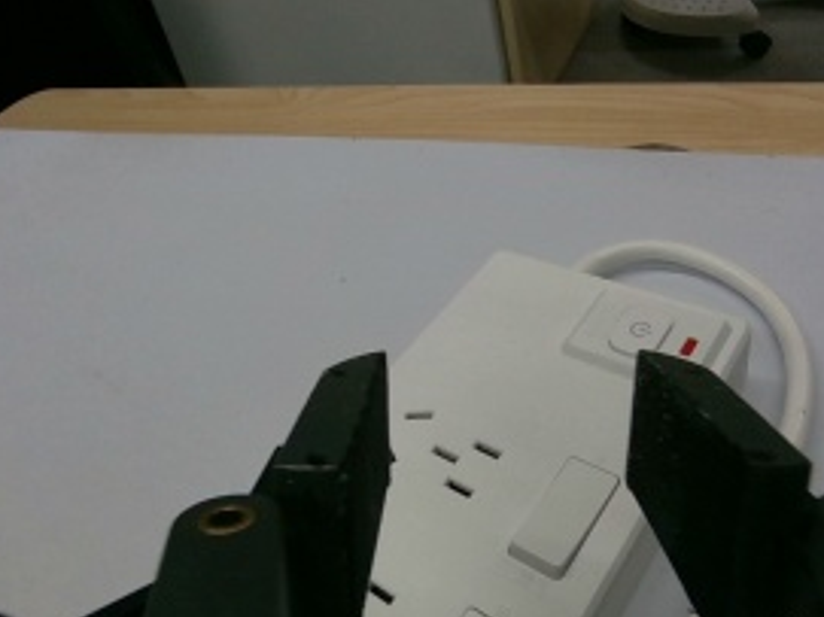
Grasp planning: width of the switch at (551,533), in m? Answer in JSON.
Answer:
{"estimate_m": 0.013}
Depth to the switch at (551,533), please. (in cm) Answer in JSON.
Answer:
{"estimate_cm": 14.8}
